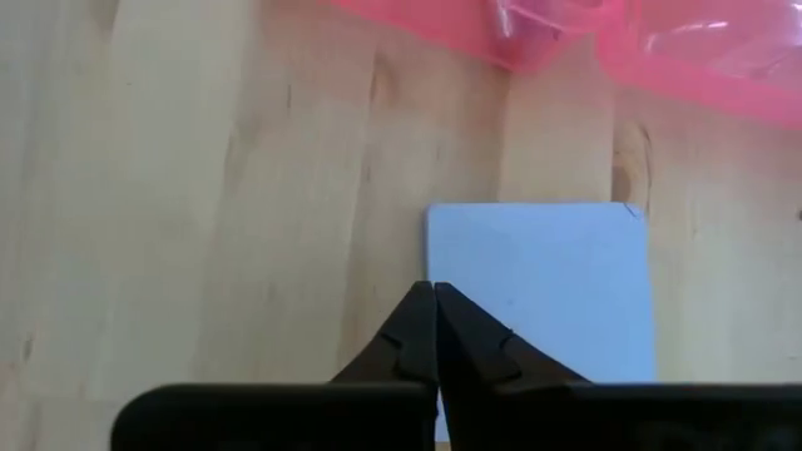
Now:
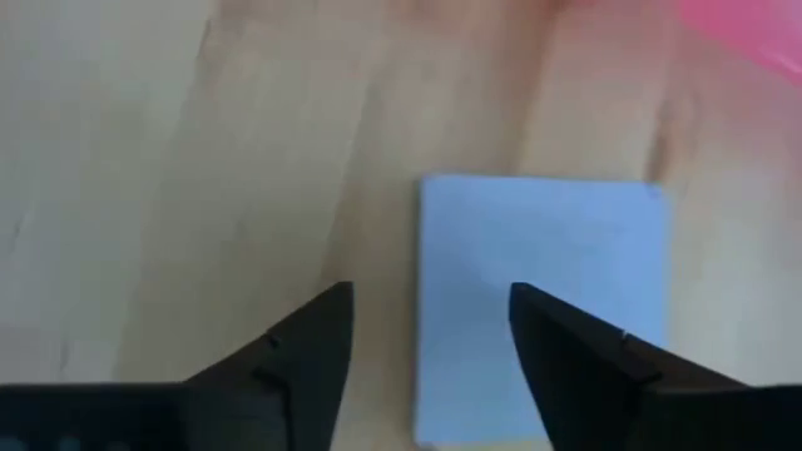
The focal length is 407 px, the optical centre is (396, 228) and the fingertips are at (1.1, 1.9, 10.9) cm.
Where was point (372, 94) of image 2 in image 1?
[367, 157]
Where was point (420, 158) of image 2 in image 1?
[416, 198]
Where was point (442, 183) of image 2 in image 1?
[444, 211]
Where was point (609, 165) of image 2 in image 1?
[580, 191]
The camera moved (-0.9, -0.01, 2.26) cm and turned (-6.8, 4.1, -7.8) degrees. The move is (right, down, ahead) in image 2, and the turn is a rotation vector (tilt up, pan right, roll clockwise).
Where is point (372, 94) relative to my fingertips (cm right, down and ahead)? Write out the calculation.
Match in image 1: (367, 157)
Lens distortion: small
Corrected for the turn = (367, 157) rotated by (6.8, -4.1, 7.8) degrees = (350, 100)
Shift in x = 350 - 372 = -22 px
Pixels from centre = 350 - 396 = -46 px
Depth = (focal length · move right - pixels from centre · move ahead) / shift = (407 · (-0.9) - (-46) · 2.26) / (-22) = (-366.3 - (-103.96)) / (-22) = -262.34 / (-22) = 11.9 cm
Right of the camera = (x - centre x) · depth / focal length = (372 - 396) · 11.9 / 407 = -0.7 cm
Down from the camera = (y - centre y) · depth / focal length = (94 - 228) · 11.9 / 407 = -3.9 cm
From the fingertips = (right, down, depth) - fingertips = (-0.7, -3.9, 11.9) - (1.1, 1.9, 10.9) = (-1.8, -5.8, 1.0) cm
Would closing now pinch that exact spot? no
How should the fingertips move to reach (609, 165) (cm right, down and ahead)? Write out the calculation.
Match in image 1: (580, 191)
Lens distortion: small
Corrected for the turn = (580, 191) rotated by (6.8, -4.1, 7.8) degrees = (555, 167)
Shift in x = 555 - 609 = -54 px
Pixels from centre = 555 - 396 = 159 px
Depth = (focal length · move right - pixels from centre · move ahead) / shift = (407 · (-0.9) - 159 · 2.26) / (-54) = (-366.3 - 359.34) / (-54) = -725.64 / (-54) = 13.4 cm
Right of the camera = (x - centre x) · depth / focal length = (609 - 396) · 13.4 / 407 = 7.0 cm
Down from the camera = (y - centre y) · depth / focal length = (165 - 228) · 13.4 / 407 = -2.1 cm
From the fingertips = (right, down, depth) - fingertips = (7.0, -2.1, 13.4) - (1.1, 1.9, 10.9) = (5.9, -4.0, 2.5) cm
Would closing now pinch that exact spot? no
